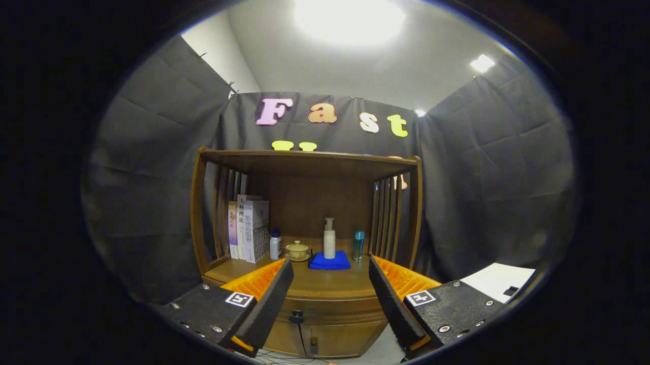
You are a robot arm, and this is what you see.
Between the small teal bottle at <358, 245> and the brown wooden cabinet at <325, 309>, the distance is 31.4 cm.
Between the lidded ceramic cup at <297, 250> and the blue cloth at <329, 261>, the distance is 11.9 cm.
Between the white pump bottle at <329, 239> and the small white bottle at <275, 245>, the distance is 19.5 cm.
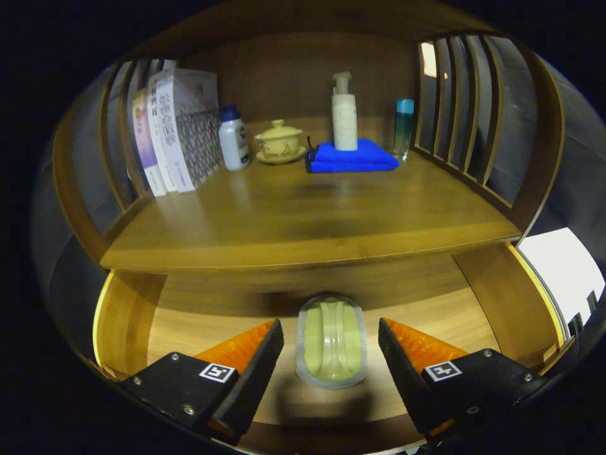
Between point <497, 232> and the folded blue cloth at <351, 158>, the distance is 23.4 cm.
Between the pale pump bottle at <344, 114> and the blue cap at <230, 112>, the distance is 18.9 cm.
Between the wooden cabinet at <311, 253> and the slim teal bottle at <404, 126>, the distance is 32.3 cm.
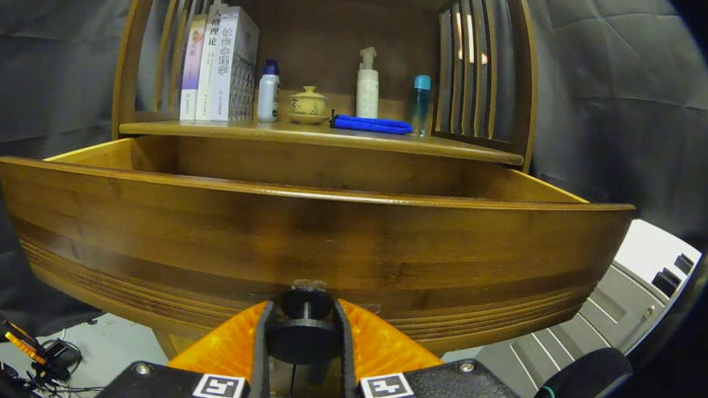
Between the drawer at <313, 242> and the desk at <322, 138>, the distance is 18.8 cm.
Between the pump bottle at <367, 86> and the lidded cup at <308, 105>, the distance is 13.2 cm.
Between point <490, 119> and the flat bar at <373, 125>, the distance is 20.2 cm.
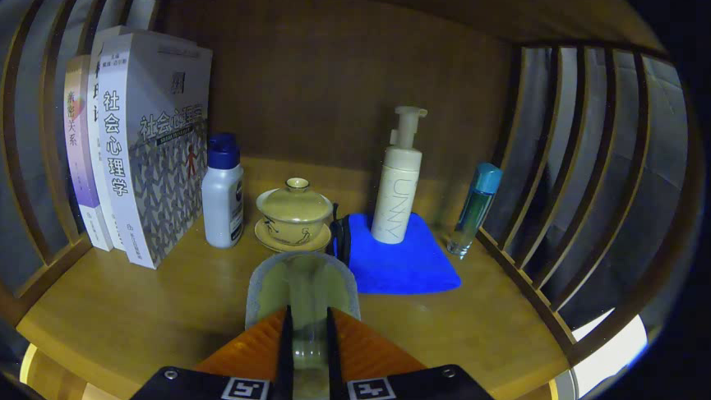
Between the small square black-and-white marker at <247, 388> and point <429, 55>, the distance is 40.6 cm.
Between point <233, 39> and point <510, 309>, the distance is 50.4 cm.
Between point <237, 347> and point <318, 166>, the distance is 30.2 cm.
